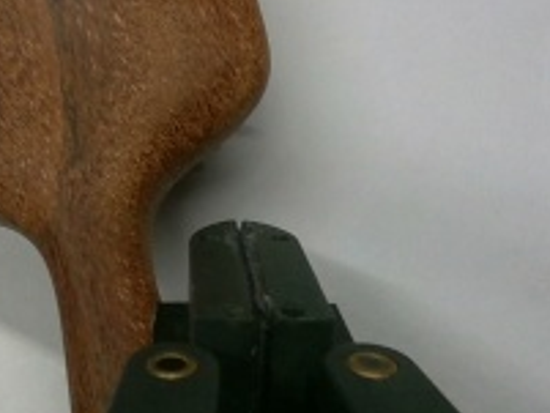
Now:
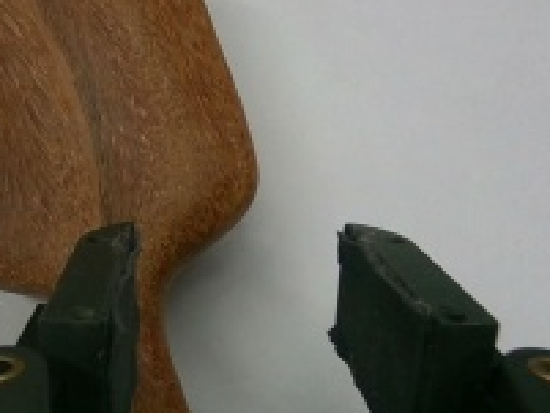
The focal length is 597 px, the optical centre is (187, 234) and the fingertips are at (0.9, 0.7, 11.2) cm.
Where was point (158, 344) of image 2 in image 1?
[139, 274]
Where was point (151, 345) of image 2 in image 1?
[132, 276]
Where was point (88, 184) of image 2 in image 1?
[48, 80]
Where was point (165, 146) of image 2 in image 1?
[145, 26]
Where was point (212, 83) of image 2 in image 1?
out of view
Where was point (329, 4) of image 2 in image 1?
out of view
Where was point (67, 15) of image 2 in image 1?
out of view
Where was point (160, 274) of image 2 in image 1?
[140, 190]
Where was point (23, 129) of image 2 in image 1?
out of view
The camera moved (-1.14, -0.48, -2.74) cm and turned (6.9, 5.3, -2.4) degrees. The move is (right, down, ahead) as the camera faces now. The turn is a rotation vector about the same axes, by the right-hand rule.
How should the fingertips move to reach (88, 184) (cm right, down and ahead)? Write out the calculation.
In image 1: (48, 80)
Lens distortion: small
With the camera's turn undone = (48, 80) rotated by (-6.9, -5.3, 2.4) degrees = (-2, 145)
Shift in x = -2 - 88 = -90 px
Pixels from centre = -2 - 187 = -189 px
Depth = (focal length × move right - pixels from centre × move ahead) / shift = (597 × (-1.14) - (-189) × (-2.74)) / (-90) = (-680.58 - 517.86) / (-90) = -1198.44 / (-90) = 13.3 cm
Right of the camera = (x - centre x) × depth / focal length = (88 - 187) × 13.3 / 597 = -2.2 cm
Down from the camera = (y - centre y) × depth / focal length = (184 - 234) × 13.3 / 597 = -1.1 cm
Offset = (right, down, depth) - fingertips = (-2.2, -1.1, 13.3) - (0.9, 0.7, 11.2) = (-3.1, -1.8, 2.1) cm
Between the fingers? no
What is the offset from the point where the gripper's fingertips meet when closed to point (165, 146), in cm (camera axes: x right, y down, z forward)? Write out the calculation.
In image 1: (145, 26)
Lens distortion: small
With the camera's turn undone = (145, 26) rotated by (-6.9, -5.3, 2.4) degrees = (98, 99)
Shift in x = 98 - 165 = -67 px
Pixels from centre = 98 - 187 = -89 px
Depth = (focal length × move right - pixels from centre × move ahead) / shift = (597 × (-1.14) - (-89) × (-2.74)) / (-67) = (-680.58 - 243.86) / (-67) = -924.44 / (-67) = 13.8 cm
Right of the camera = (x - centre x) × depth / focal length = (165 - 187) × 13.8 / 597 = -0.5 cm
Down from the camera = (y - centre y) × depth / focal length = (146 - 234) × 13.8 / 597 = -2.0 cm
Offset = (right, down, depth) - fingertips = (-0.5, -2.0, 13.8) - (0.9, 0.7, 11.2) = (-1.4, -2.7, 2.6) cm
Between the fingers? no
